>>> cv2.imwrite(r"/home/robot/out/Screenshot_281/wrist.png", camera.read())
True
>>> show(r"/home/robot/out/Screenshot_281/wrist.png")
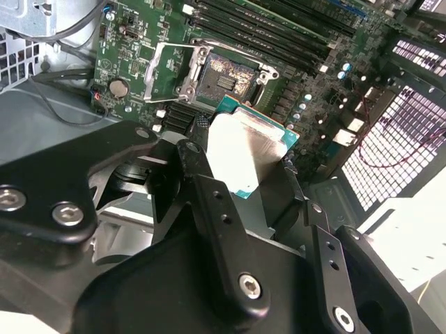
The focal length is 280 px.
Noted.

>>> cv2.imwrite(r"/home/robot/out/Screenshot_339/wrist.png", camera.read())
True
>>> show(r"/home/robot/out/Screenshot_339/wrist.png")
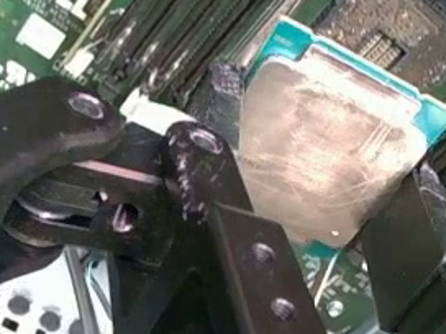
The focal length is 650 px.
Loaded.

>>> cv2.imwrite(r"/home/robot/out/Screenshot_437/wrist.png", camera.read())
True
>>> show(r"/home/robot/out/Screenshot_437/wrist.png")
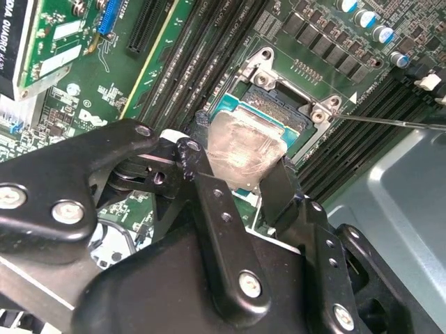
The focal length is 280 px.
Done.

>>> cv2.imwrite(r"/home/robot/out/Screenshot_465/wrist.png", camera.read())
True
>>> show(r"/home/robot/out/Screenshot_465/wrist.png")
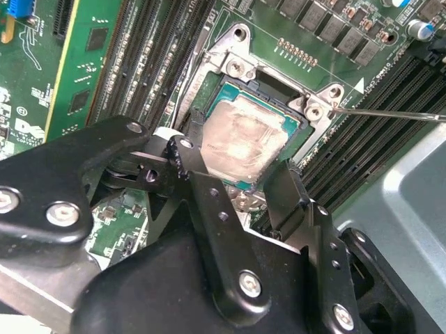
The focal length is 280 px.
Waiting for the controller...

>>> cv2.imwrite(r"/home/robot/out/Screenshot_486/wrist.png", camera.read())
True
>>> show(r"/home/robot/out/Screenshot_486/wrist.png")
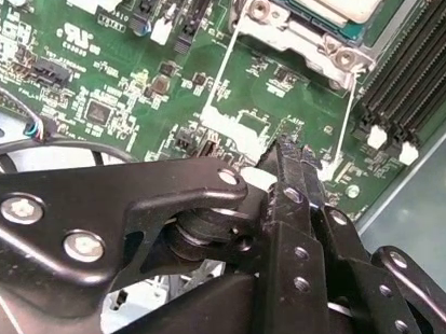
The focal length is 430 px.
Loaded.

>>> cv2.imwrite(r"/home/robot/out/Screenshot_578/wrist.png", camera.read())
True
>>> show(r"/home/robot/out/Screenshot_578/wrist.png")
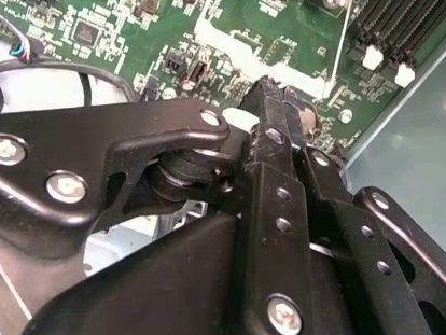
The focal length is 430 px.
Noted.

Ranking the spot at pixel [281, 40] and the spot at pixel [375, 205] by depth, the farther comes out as the spot at pixel [281, 40].
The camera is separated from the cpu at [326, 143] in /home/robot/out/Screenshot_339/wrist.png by one hundred forty-two millimetres.
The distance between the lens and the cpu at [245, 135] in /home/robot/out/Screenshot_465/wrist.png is one hundred forty-five millimetres.
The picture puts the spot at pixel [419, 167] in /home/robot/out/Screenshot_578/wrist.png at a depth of two hundred millimetres.
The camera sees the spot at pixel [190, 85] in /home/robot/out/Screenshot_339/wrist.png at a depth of two hundred thirty-eight millimetres.
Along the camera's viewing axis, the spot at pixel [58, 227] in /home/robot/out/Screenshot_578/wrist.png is sixty-six millimetres out.
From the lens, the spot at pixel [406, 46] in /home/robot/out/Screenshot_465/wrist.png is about one hundred twenty-seven millimetres away.
